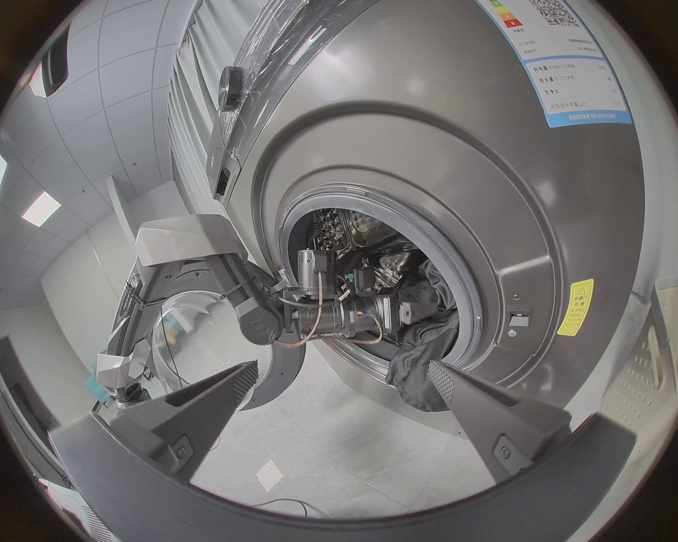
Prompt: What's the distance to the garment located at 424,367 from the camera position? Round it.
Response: 0.25 m

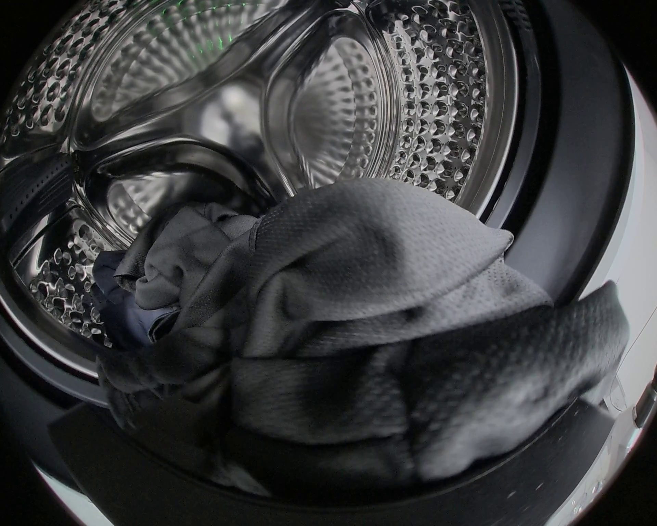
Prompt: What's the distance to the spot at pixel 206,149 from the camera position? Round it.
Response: 0.16 m

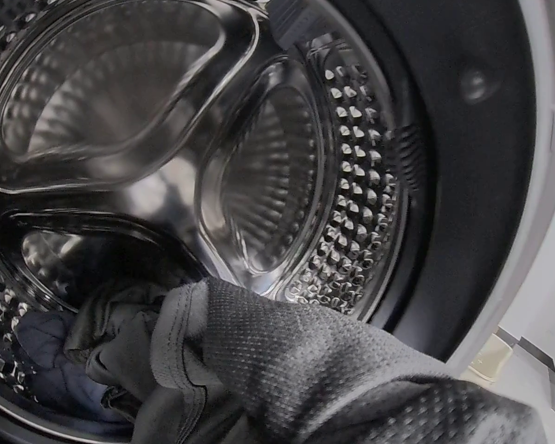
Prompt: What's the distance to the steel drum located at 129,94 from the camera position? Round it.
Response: 0.23 m

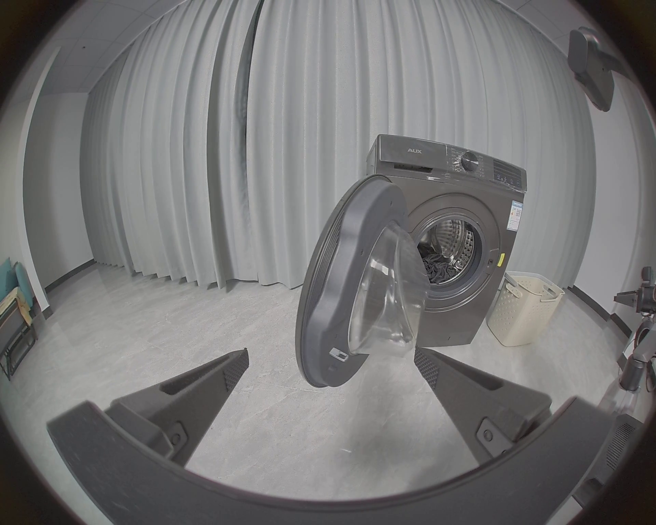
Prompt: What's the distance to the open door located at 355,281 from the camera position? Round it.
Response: 0.24 m

